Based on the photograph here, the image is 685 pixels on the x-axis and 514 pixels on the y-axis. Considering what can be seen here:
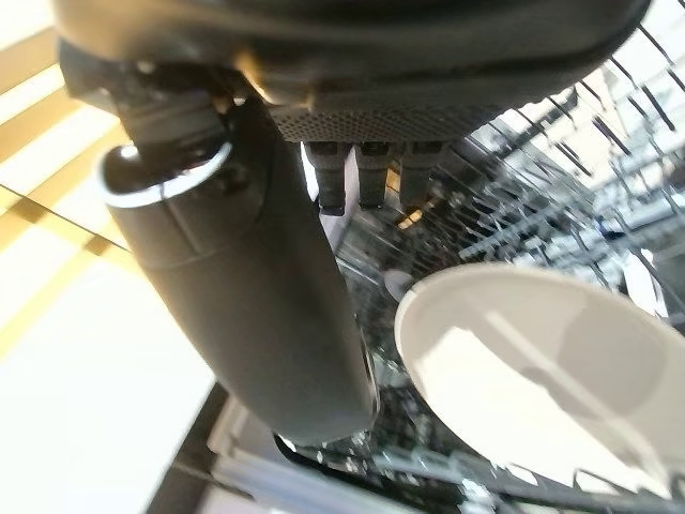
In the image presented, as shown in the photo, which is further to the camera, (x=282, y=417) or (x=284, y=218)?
(x=282, y=417)

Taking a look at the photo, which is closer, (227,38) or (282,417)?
(227,38)

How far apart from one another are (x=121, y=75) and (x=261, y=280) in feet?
0.113

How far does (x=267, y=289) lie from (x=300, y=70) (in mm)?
35

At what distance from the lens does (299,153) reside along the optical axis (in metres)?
0.093

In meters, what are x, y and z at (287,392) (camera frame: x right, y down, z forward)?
(-0.012, 0.028, 0.073)

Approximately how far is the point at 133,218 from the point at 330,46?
0.124 feet

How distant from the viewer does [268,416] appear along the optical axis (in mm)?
80

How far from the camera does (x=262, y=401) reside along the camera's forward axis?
7.5cm

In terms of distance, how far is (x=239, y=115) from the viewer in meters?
0.049

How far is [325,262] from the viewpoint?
2.62 inches

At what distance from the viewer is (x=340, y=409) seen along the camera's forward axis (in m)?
0.084

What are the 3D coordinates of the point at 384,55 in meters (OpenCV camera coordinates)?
(0.006, -0.028, 0.043)

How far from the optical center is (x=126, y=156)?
2.02 inches

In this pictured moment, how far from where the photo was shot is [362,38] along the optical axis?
0.041 m

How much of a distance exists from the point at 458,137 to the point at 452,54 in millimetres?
40

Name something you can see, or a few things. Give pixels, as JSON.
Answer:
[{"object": "plate", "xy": [535, 364]}]
